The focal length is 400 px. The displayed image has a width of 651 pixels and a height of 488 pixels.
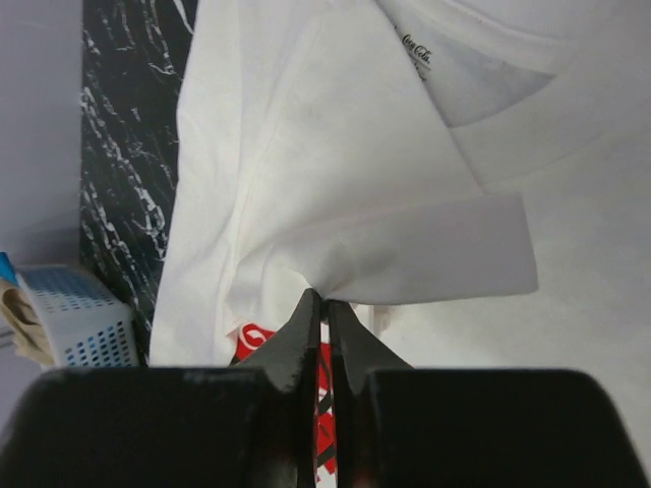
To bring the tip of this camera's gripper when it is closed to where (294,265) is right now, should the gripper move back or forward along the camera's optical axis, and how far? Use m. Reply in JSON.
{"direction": "forward", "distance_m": 0.021}

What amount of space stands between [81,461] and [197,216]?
304 millimetres

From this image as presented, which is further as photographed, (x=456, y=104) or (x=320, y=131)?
(x=320, y=131)

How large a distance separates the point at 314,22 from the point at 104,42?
29.6 cm

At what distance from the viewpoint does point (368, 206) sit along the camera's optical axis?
0.630ft

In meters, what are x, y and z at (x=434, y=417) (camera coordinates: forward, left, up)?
(0.032, -0.008, -0.014)

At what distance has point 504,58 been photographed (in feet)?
0.44

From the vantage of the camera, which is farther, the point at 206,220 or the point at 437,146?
the point at 206,220

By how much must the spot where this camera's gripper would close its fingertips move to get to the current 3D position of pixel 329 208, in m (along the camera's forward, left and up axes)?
(0.062, -0.001, 0.040)

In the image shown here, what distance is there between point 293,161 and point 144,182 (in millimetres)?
244

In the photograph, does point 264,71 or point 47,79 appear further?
point 47,79

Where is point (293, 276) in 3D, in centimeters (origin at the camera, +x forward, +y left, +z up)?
(17.6, 1.6, -1.2)

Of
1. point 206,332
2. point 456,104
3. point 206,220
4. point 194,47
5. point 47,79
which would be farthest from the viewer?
point 47,79

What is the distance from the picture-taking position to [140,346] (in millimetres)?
575

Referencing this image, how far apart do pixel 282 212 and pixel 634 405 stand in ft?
0.60

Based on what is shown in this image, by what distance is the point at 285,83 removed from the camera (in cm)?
20.8

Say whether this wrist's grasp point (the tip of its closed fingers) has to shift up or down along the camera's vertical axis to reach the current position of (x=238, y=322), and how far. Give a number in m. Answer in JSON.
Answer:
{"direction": "down", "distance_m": 0.039}

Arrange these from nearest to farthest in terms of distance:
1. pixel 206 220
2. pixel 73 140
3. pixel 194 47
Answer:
1. pixel 194 47
2. pixel 206 220
3. pixel 73 140

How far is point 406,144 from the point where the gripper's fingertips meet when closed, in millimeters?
74

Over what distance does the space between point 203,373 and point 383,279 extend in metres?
0.12

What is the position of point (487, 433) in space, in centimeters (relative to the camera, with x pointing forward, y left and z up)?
(3.1, -1.2, -1.5)

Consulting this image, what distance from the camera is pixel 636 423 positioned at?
5.33 inches

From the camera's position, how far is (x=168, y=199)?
36.6 centimetres

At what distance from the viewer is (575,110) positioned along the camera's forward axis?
0.12 meters

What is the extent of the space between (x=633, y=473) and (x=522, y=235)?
121 millimetres

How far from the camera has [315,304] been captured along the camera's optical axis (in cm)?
12.8

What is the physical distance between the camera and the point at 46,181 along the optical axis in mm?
539
